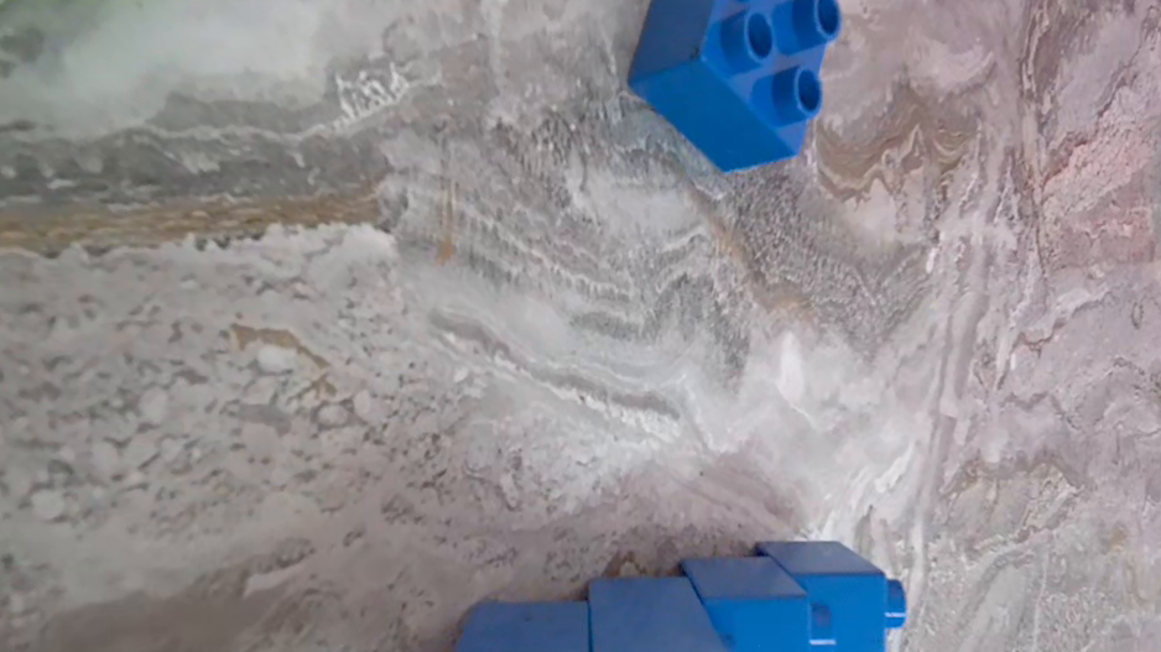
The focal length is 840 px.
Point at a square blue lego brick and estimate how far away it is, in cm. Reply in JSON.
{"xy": [740, 31], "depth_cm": 14.6}
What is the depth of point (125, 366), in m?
0.106
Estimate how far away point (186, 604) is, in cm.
11.2
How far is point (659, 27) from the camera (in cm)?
15.8
